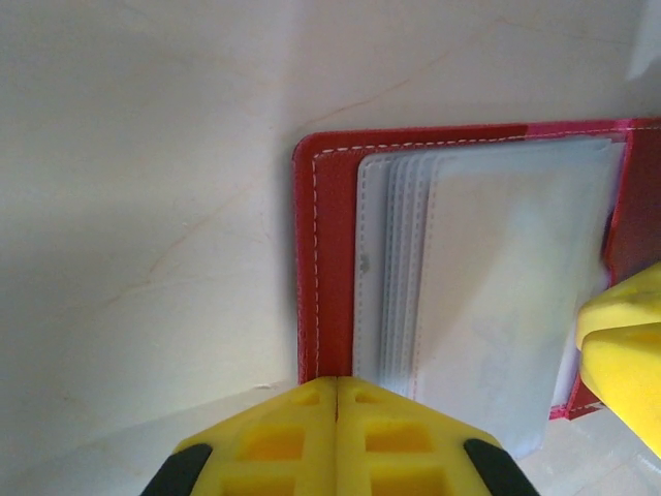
[request] Which is closer to the camera if you compare the spot at (x=547, y=115) and the spot at (x=185, y=241)? Reply in plain English.
[reply] Should be the spot at (x=185, y=241).
[request] Report the depth value at the spot at (x=319, y=239). Give it in cm. A rough figure will do. Reply in plain English.
[reply] About 8 centimeters.
[request] Is the spot at (x=374, y=370) in excess of 4.5 centimeters from the lens? Write 1 for yes and 0 for no.
[reply] 1
[request] What's the distance to the spot at (x=389, y=343) from the camera position? Give it in cm. A rough figure will do. Reply in plain English.
[reply] 9 centimeters from the camera.
